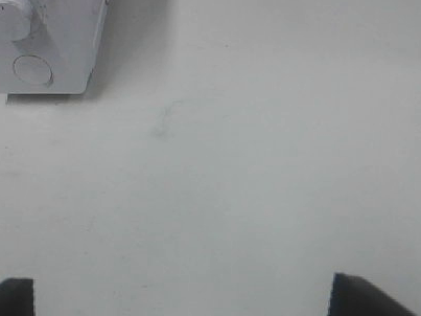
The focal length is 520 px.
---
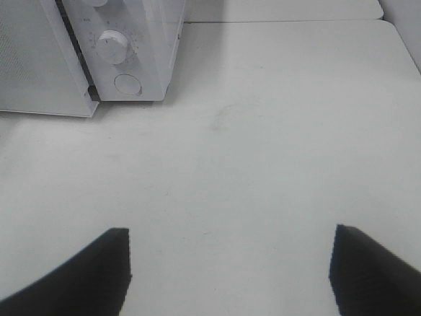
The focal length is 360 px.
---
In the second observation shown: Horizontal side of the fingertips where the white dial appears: left
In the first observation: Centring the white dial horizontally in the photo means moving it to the right.
